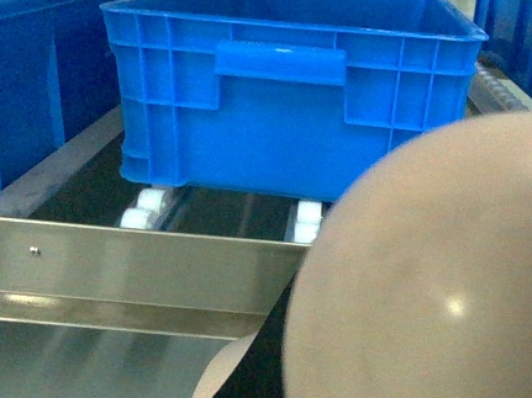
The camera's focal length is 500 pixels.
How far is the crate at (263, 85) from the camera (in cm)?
41.9
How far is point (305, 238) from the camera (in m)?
0.413
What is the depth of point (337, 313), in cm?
7.7
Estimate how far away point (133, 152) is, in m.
0.452
